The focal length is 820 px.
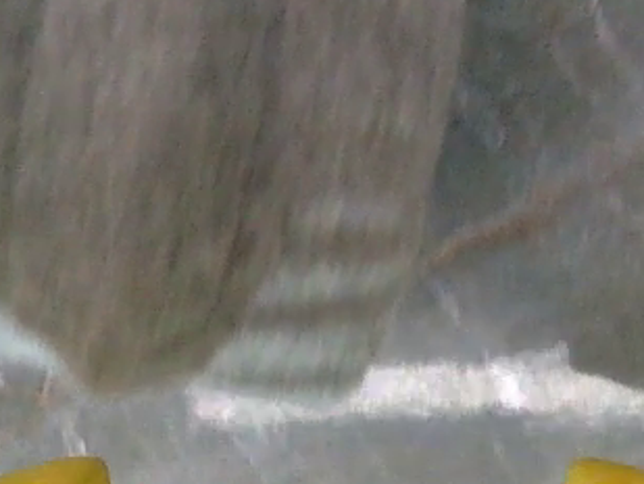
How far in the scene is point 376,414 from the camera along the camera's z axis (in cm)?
12.3

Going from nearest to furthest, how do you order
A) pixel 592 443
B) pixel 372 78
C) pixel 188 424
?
pixel 372 78 → pixel 592 443 → pixel 188 424

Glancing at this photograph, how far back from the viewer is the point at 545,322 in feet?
0.36

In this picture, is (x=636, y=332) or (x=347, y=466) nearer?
(x=636, y=332)

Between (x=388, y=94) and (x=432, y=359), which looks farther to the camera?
(x=432, y=359)

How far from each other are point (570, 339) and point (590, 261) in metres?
0.01

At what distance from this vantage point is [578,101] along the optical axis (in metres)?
0.10

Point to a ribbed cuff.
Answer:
(286, 324)

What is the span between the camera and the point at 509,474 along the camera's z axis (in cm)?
12.0

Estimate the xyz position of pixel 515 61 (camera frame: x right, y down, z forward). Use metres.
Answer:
(0.024, -0.022, 0.099)

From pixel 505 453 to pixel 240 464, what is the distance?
0.04m

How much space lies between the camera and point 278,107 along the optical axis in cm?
9.3

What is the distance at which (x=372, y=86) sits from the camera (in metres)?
0.09

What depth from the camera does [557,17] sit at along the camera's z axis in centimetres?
9.6

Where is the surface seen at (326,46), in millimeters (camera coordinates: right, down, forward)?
(0, -22, 92)

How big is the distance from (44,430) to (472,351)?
0.257ft

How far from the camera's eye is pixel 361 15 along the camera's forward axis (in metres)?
0.09
